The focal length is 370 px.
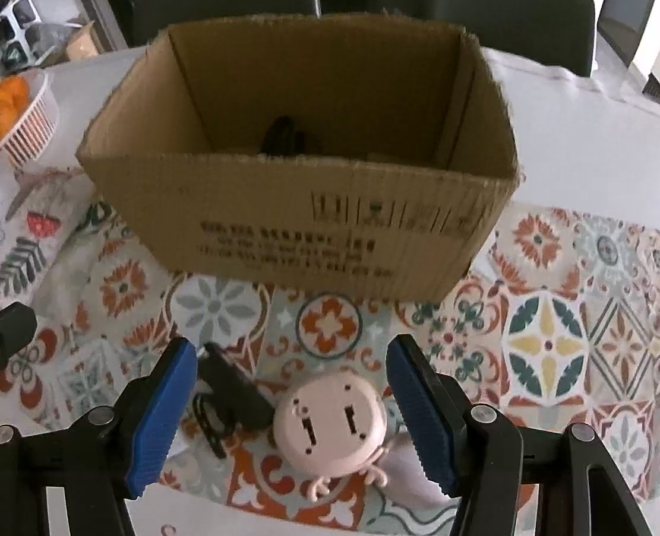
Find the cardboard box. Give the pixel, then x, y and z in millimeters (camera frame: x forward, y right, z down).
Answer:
(303,219), at (189, -14, -25)

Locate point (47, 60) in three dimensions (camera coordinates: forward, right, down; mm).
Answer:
(1086, -1257, -940)

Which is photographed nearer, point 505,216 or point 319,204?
point 319,204

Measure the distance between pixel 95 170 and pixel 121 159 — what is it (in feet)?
0.089

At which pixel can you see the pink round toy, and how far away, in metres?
(330,424), 0.209 metres

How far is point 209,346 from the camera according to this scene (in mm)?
238

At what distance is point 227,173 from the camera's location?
0.160m

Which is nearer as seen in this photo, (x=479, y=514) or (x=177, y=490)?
(x=479, y=514)

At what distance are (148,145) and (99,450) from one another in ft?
0.763

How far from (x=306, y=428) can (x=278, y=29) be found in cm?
27.1

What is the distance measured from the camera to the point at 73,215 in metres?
0.304

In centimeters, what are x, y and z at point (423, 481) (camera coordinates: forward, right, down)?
(19.6, 6.1, 13.3)

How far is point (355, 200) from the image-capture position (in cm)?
16.7

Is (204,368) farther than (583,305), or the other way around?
(583,305)

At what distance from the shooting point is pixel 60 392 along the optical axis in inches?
9.60

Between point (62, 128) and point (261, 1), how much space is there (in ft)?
1.236

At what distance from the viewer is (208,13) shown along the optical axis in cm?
49.3

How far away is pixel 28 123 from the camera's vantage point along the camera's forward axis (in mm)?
334

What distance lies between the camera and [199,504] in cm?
21.1
